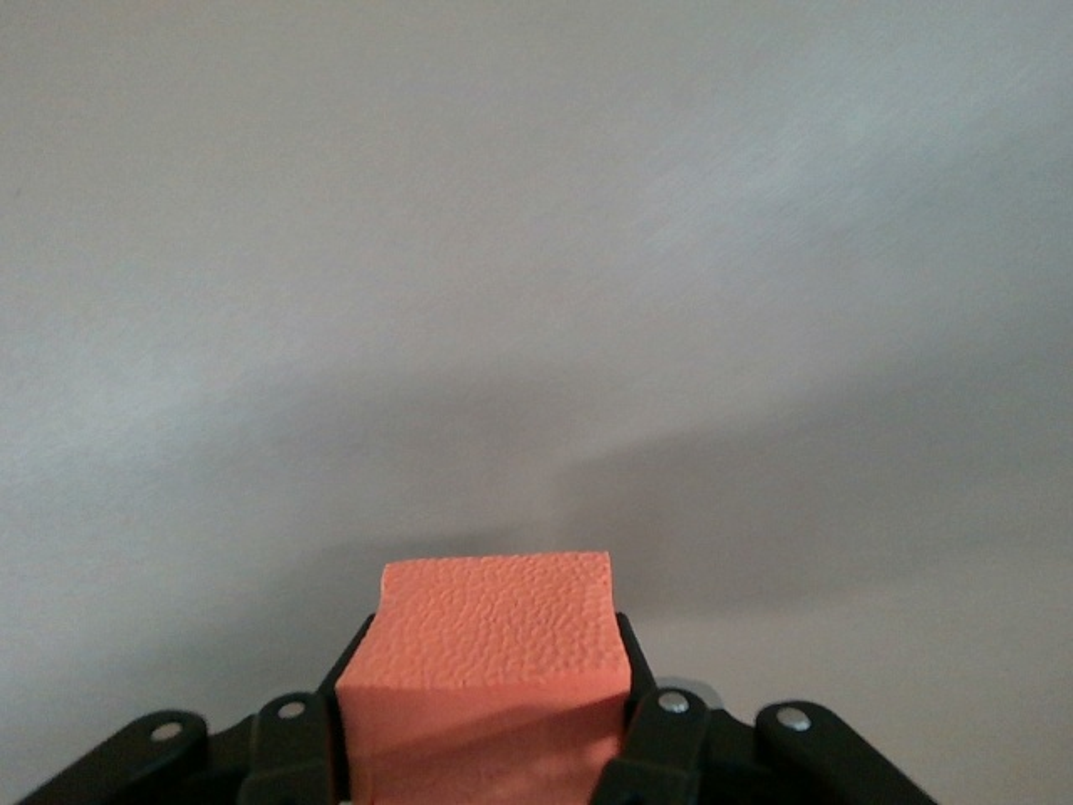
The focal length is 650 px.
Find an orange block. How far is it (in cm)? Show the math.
Position in the image: (482, 688)
Opposite edges: (341, 678), (629, 678)
Span in pixels = 629 − 341 = 288 px
Real span ≈ 5.3 cm
Distance from the camera = focal length × real span / span in pixels = 650 × 5.3 / 288 = 12.0 cm
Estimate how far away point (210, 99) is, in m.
0.213
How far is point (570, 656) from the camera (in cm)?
12.2
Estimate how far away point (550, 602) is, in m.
0.139
